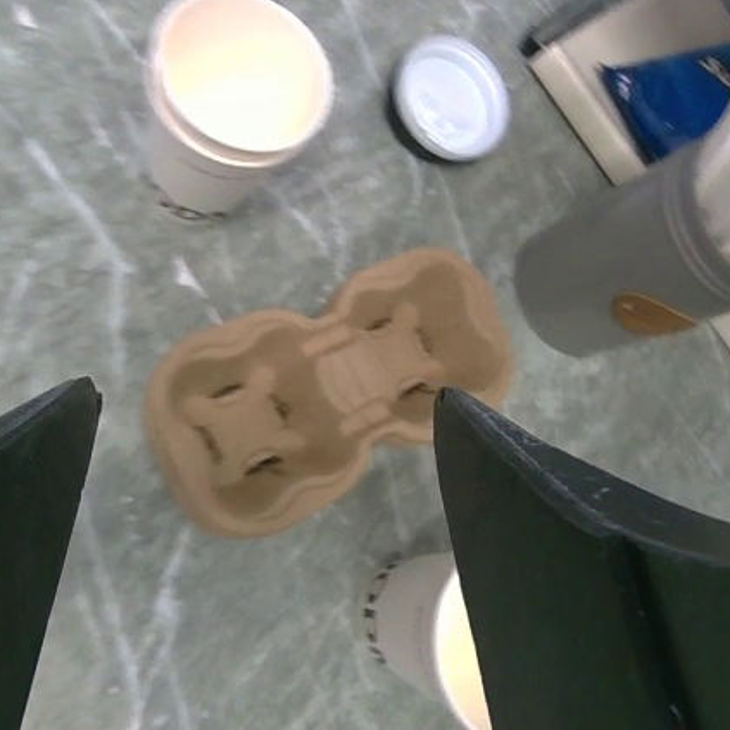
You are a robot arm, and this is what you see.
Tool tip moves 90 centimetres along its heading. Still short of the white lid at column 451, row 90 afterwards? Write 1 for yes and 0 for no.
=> 0
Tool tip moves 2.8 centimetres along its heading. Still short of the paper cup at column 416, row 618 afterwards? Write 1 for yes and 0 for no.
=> 0
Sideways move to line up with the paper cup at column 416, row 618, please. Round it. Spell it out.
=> Seven centimetres right.
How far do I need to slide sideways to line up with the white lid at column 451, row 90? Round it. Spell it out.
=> Twelve centimetres right.
